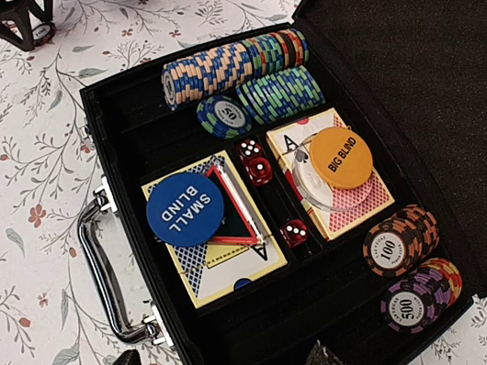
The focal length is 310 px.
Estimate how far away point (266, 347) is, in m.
0.190
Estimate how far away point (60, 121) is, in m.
0.258
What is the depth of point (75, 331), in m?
0.199
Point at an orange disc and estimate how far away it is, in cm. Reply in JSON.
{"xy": [341, 156], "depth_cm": 20.5}
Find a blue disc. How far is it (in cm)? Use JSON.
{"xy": [186, 204], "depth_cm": 19.1}
